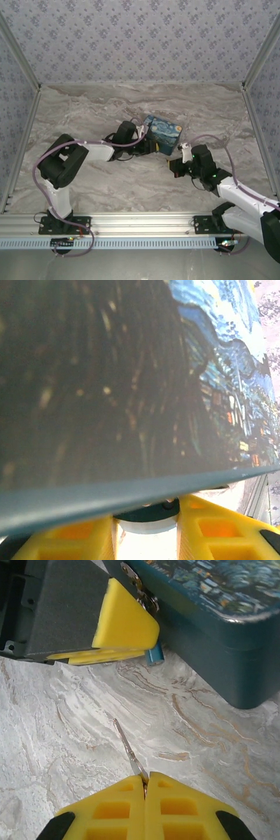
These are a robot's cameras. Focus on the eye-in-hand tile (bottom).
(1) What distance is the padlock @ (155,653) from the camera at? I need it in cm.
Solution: Estimated at 13.6 cm.
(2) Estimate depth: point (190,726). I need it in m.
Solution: Somewhere near 0.172 m.
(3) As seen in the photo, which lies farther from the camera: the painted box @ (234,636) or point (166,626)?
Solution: Point (166,626) is further away.
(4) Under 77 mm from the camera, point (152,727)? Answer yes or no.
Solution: No
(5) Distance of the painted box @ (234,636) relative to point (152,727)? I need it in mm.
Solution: Somewhere around 117 mm.
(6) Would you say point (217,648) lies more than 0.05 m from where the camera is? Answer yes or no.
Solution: Yes
